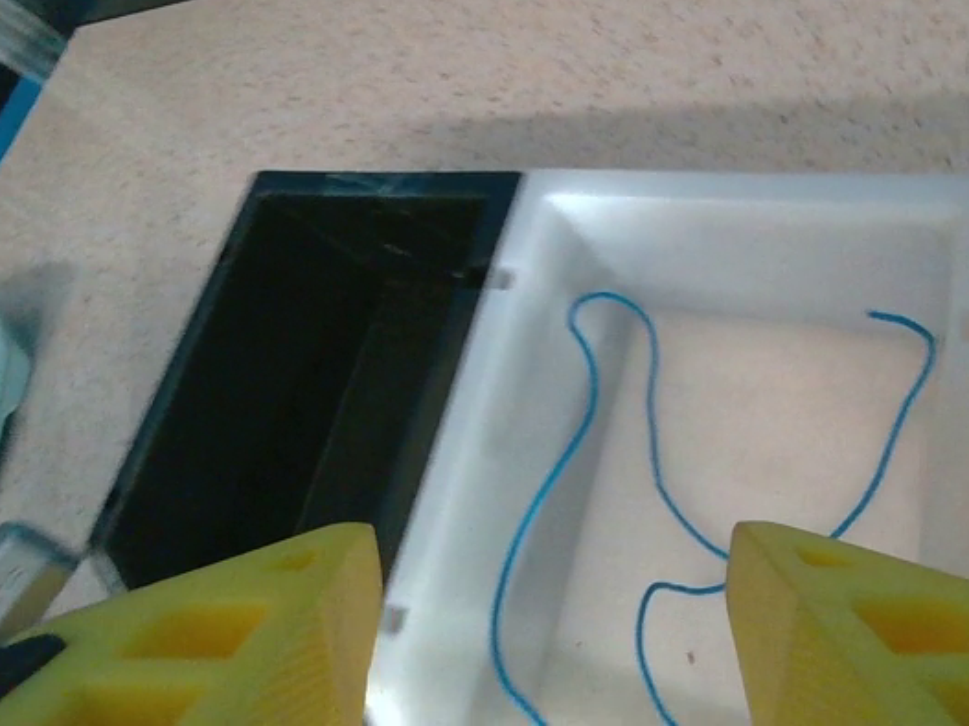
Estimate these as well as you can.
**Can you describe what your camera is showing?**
My yellow gripper fingers are above a speckled surface with a black bin beside a white bin, and a blue cord lies loosely in the white one.

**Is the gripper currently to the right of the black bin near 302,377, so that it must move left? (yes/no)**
Yes.

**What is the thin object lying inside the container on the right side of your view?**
A blue cord or string

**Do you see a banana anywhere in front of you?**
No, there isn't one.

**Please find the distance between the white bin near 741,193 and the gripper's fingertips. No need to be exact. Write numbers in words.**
Eleven centimetres.

